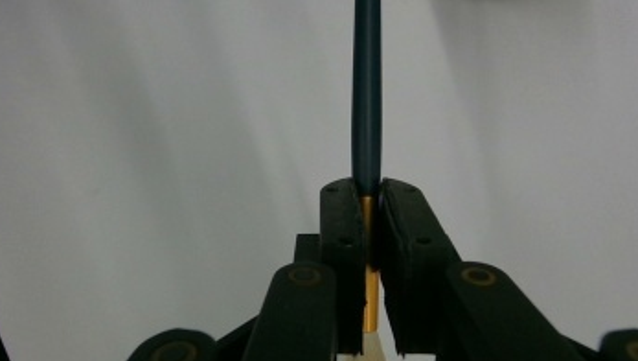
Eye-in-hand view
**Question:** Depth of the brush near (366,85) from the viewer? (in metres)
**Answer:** 0.09 m

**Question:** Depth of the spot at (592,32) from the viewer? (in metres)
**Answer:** 0.22 m

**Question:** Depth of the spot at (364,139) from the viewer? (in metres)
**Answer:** 0.09 m

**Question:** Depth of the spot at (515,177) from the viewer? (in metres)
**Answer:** 0.23 m

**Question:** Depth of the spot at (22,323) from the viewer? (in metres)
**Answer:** 0.21 m

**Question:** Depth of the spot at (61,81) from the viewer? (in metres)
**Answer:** 0.21 m

